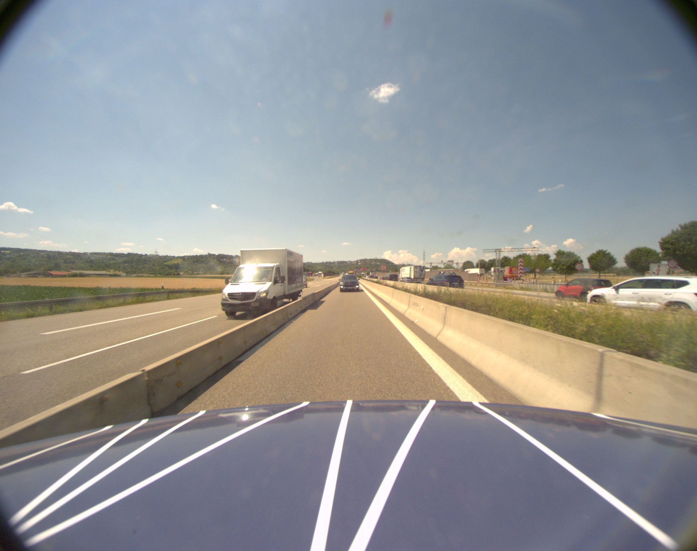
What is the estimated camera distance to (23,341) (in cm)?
736

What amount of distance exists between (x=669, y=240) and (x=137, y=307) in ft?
230

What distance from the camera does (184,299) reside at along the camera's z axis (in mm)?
20476

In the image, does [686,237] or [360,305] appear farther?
[686,237]

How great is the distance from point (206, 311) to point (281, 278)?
16.4ft

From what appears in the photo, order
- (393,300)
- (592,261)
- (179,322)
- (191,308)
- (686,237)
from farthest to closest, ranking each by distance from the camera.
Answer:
(592,261), (686,237), (191,308), (393,300), (179,322)

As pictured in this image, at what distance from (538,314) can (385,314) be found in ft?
19.4

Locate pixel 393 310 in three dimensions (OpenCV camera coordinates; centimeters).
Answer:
(199, 145, 1112)

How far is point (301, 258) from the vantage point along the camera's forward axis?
15516mm

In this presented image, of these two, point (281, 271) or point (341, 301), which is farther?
point (341, 301)

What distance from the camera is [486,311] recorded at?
647cm

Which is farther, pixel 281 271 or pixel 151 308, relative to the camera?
pixel 151 308

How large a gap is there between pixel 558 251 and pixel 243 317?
68.2 meters

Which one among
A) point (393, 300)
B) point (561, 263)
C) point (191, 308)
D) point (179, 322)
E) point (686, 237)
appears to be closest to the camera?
point (179, 322)

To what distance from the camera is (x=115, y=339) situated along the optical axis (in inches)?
288

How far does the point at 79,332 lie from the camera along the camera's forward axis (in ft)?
27.3

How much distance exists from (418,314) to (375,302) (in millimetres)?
7420

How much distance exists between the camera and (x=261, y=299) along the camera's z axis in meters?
9.54

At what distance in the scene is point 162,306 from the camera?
1614cm

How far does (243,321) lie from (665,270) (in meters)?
40.0

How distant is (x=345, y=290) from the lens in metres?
26.7

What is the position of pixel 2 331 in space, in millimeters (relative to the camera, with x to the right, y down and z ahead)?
(-12782, 1940, 9000)

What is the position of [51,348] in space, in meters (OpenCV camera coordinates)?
(-7.91, 1.85, 6.49)
